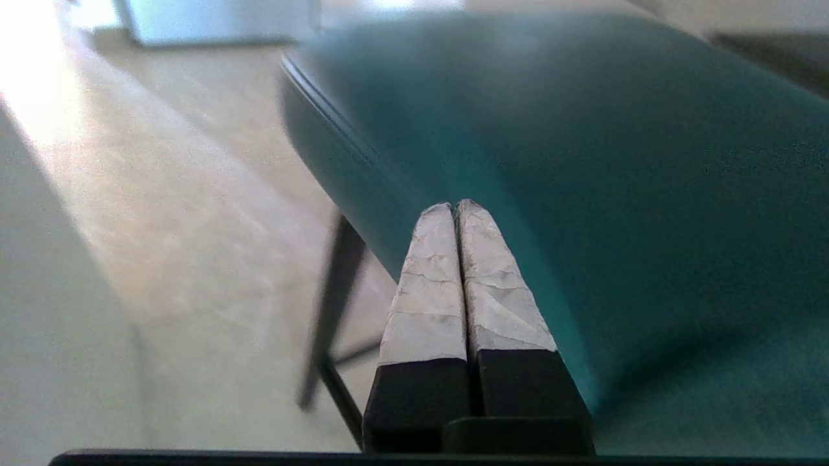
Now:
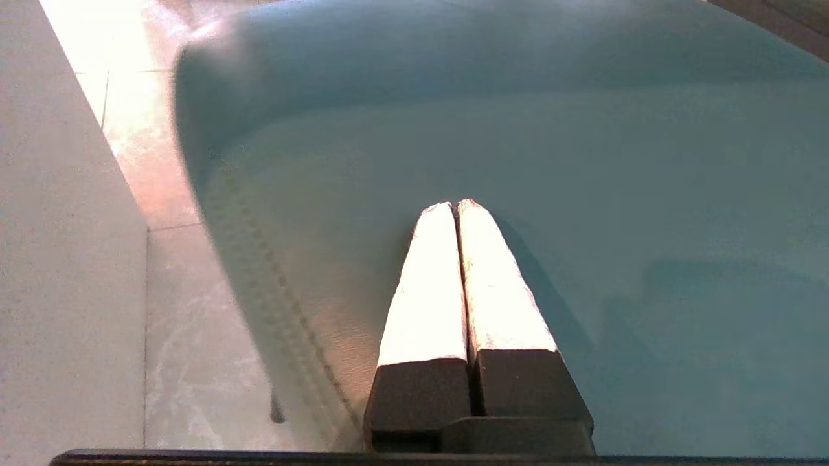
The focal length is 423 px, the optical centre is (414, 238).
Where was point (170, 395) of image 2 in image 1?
out of view
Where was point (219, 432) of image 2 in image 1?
out of view
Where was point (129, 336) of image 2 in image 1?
out of view
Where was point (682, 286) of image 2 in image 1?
out of view
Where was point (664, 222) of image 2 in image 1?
out of view
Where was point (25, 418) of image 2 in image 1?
out of view
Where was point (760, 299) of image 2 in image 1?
out of view
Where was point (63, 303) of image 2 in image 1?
out of view
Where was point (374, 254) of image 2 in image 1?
out of view
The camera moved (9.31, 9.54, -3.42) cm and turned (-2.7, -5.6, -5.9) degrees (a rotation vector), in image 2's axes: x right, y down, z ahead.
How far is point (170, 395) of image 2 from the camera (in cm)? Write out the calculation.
In image 1: out of view, so can't triangulate
Depth by eye ~ 65.5 cm
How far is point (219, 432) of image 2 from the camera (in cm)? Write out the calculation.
In image 1: out of view, so can't triangulate
Depth by eye ~ 63.5 cm
